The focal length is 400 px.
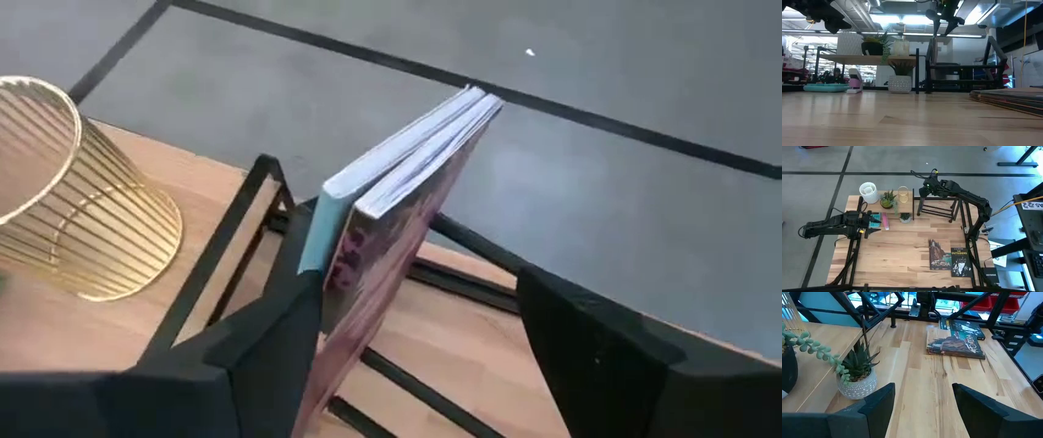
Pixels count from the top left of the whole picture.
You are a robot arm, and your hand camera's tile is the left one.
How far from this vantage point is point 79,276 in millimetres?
205

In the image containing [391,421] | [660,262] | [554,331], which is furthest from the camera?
[660,262]

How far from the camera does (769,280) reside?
121.1 cm

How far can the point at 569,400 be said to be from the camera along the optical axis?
0.083 meters

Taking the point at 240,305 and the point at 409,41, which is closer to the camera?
the point at 240,305

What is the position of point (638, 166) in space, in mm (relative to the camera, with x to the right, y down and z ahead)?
(883, -193, 1384)

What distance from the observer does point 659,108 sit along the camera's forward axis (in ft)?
4.938

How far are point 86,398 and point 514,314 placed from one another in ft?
1.285

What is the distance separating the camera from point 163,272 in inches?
9.14

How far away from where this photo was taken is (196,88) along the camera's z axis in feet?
4.618

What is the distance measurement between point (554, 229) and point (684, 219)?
45.7 cm

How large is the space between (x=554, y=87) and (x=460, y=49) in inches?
15.53

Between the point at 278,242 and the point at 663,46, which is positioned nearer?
the point at 278,242

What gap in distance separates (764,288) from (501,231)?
81.7 centimetres

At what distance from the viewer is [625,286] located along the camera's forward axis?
1194 mm

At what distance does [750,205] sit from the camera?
4.374 ft

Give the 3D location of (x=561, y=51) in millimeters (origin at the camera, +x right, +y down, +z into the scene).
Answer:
(707, -693, 1605)

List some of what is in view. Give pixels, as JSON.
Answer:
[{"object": "upright pink-covered book", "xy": [391, 207]}]
